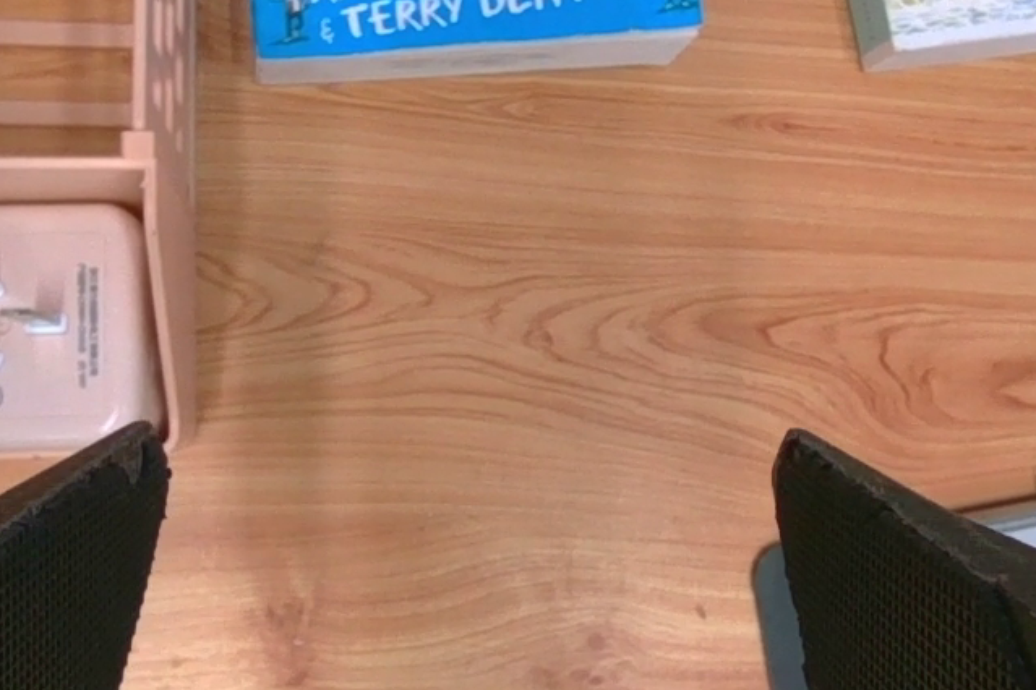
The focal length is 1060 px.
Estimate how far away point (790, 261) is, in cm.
33.5
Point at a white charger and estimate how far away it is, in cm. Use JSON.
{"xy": [21, 313], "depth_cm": 23.7}
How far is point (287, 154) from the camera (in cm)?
31.4
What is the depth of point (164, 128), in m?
0.247
